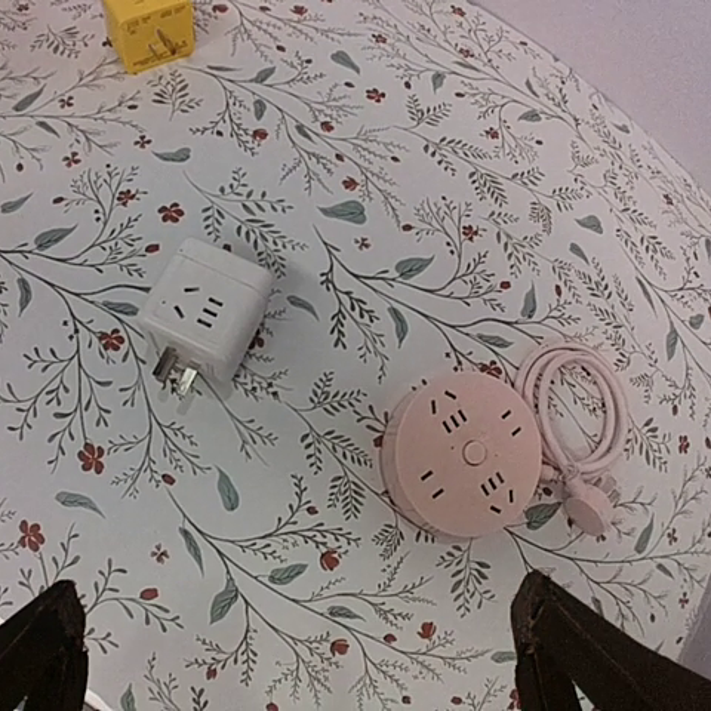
> Which of the white cube adapter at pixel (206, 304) or the yellow cube at pixel (150, 30) leaves more empty space between itself and the bottom of the image?
the yellow cube
> If this image were spun half a turn, would the gripper appear right of the yellow cube at pixel (150, 30)?
no
> Would cropping away the left half of the photo leave the yellow cube at pixel (150, 30) in it?
no
